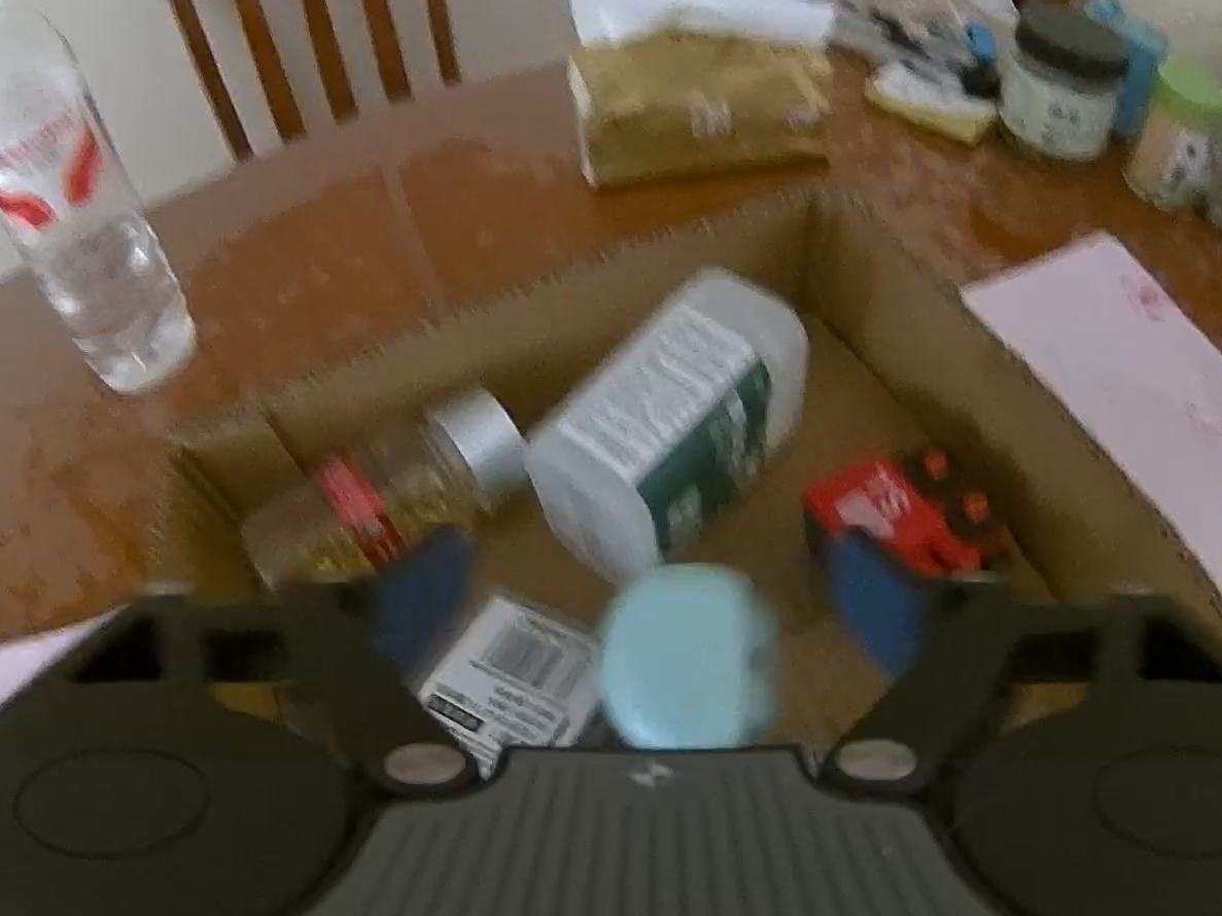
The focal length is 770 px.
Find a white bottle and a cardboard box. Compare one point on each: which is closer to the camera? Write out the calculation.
White bottle: at (678, 419), depth ≈ 20.2 cm
Cardboard box: at (902, 367), depth ≈ 26.7 cm
Compare the depths: 20.2 < 26.7
Closer to the camera: white bottle
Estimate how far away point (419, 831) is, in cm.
4.8
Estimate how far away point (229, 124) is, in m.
0.911
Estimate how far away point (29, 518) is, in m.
0.270
